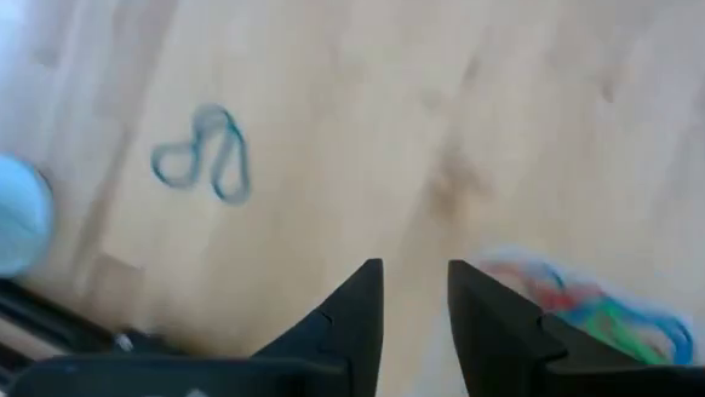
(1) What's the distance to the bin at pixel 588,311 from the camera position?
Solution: It's about 0.247 meters away.
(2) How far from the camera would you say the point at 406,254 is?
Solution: The camera is 0.275 meters from the point at 406,254.
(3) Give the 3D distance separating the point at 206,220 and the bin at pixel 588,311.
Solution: Roughly 0.281 meters.
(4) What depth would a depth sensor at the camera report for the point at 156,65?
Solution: 0.323 meters or so.
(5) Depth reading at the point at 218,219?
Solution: About 0.307 meters from the camera.
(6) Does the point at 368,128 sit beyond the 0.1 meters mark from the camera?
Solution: yes
